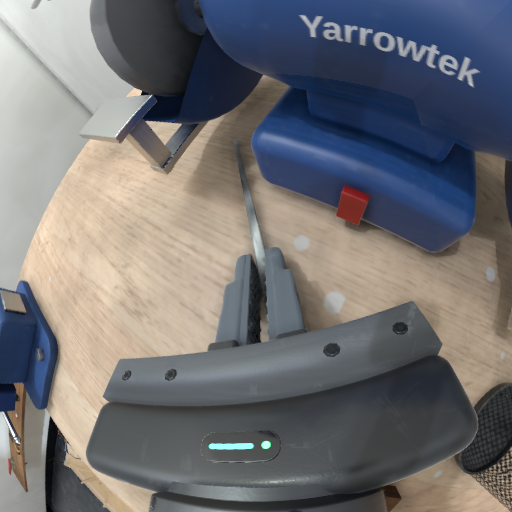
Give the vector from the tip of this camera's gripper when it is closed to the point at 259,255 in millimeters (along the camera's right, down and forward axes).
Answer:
(-2, -5, 4)

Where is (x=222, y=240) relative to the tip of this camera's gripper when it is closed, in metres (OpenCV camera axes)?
(-0.029, -0.017, 0.020)

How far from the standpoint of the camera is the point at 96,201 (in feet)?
0.76

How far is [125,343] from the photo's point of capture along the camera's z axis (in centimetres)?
17.0

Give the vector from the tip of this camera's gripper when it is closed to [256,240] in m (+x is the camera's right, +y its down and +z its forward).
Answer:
(-0.004, -0.016, 0.007)

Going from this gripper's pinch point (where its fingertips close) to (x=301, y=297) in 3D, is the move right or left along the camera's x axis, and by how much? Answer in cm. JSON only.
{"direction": "right", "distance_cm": 2.6}

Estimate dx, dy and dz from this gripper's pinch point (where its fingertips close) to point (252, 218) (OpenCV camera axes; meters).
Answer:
(-0.007, -0.032, 0.013)

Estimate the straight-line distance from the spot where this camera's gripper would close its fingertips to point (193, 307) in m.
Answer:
0.06

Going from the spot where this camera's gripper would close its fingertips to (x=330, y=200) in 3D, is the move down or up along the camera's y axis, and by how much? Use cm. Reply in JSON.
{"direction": "up", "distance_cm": 4.2}

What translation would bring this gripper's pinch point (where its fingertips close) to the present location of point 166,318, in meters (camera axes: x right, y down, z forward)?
(-0.074, 0.044, 0.013)

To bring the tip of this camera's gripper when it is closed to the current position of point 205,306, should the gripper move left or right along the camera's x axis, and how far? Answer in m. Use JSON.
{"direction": "left", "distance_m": 0.041}

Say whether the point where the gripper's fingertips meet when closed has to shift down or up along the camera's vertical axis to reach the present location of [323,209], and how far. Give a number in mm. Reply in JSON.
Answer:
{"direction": "up", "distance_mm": 39}

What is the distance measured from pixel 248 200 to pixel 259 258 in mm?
48

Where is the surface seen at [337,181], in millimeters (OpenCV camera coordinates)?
(46, -42, 122)

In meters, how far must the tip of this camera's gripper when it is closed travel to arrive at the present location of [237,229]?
0.04

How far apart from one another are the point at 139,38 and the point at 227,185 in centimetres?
13.4

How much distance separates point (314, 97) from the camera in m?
0.10

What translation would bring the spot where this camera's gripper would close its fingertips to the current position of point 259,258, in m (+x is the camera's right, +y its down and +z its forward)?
(-0.002, -0.003, 0.003)

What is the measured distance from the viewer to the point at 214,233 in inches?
7.00
